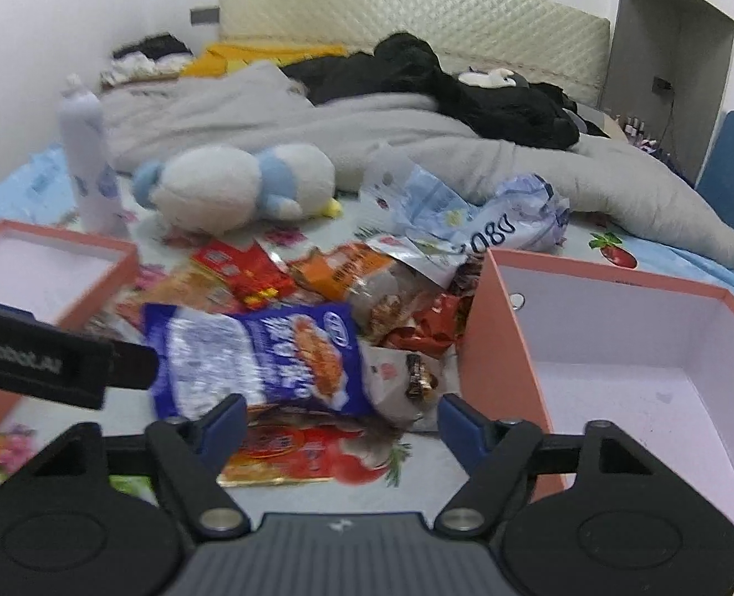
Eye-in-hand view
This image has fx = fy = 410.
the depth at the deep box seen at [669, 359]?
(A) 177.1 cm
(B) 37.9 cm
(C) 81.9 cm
B
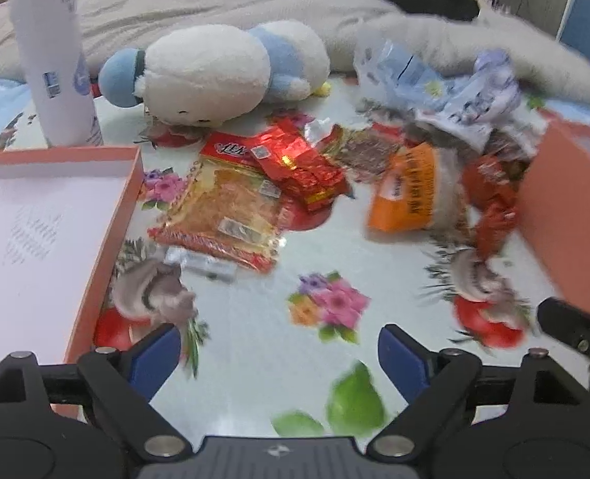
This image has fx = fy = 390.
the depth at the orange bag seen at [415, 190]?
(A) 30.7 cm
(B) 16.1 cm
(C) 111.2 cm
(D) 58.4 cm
A
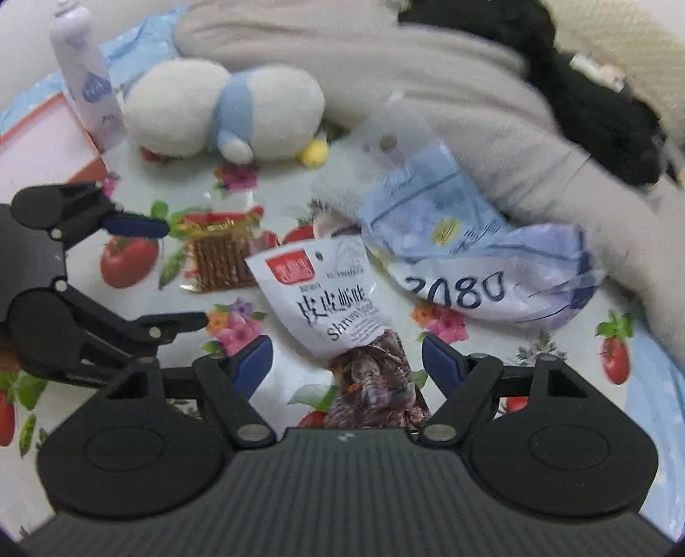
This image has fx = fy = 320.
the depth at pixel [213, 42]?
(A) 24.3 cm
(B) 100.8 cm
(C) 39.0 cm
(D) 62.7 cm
C
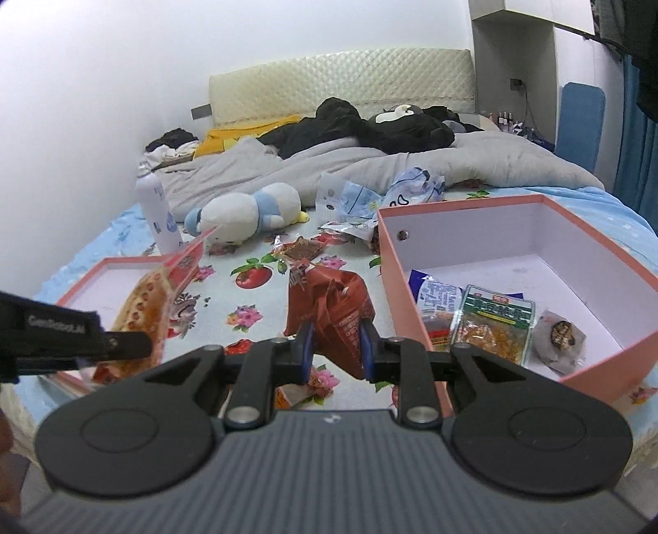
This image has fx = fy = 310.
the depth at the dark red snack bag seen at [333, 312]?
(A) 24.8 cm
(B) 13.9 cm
B
